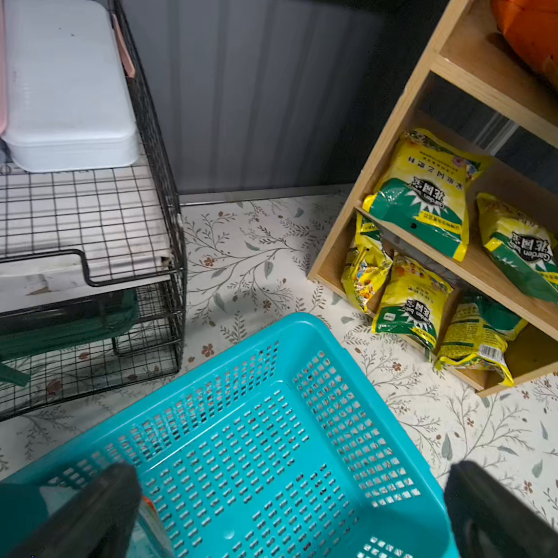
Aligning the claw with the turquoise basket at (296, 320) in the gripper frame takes 10 mm to the right and 103 mm down.
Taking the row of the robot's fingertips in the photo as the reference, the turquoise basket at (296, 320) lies above it.
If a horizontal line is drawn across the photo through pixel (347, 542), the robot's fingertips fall above it.
